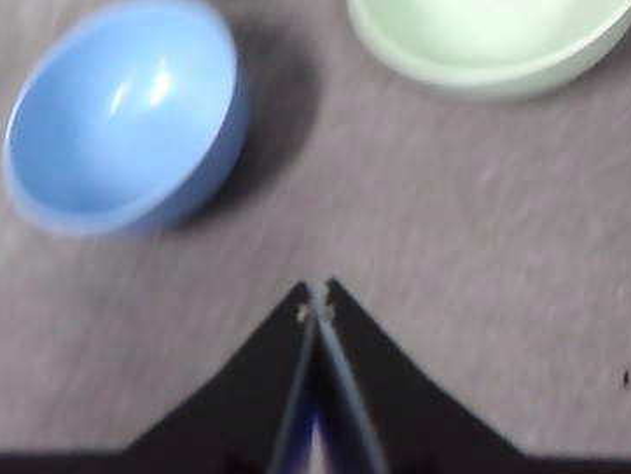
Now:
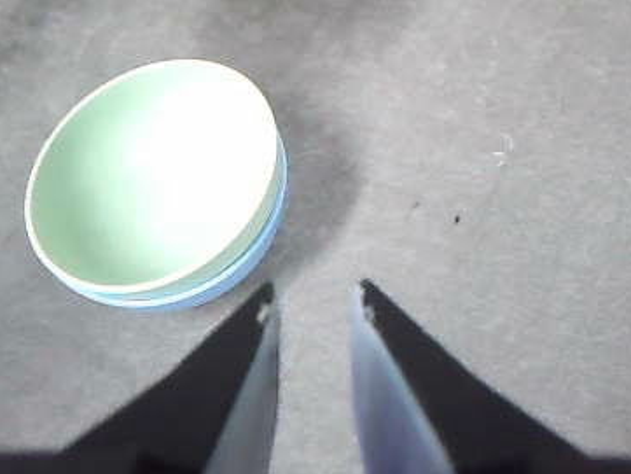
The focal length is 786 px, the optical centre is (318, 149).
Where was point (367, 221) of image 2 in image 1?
[343, 107]
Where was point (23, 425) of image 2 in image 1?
[40, 379]
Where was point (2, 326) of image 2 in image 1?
[13, 291]
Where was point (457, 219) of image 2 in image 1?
hidden
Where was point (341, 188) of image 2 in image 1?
[314, 82]
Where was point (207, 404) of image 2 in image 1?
on the gripper
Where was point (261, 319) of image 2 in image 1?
on the gripper
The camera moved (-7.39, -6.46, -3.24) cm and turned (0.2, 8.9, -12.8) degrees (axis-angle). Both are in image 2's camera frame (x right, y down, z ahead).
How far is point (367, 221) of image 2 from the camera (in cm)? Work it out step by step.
Match in image 1: (343, 107)
Lens distortion: small
Without the rotation = (343, 107) rotated by (-0.2, -8.9, 12.8) degrees = (230, 102)
Shift in x = 230 - 367 = -137 px
Pixels from centre = 230 - 318 = -88 px
Depth = (focal length * move right - pixels from centre * move ahead) / shift = (786 * (-7.39) - (-88) * (-3.24)) / (-137) = (-5808.54 - 285.12) / (-137) = -6093.66 / (-137) = 44.5 cm
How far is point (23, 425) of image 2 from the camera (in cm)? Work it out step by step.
Match in image 1: (40, 379)
Lens distortion: small
Without the rotation = (40, 379) rotated by (-0.2, -8.9, 12.8) degrees = (-156, 313)
Shift in x = -156 - 23 = -179 px
Pixels from centre = -156 - 318 = -474 px
Depth = (focal length * move right - pixels from centre * move ahead) / shift = (786 * (-7.39) - (-474) * (-3.24)) / (-179) = (-5808.54 - 1535.76) / (-179) = -7344.3 / (-179) = 41.0 cm
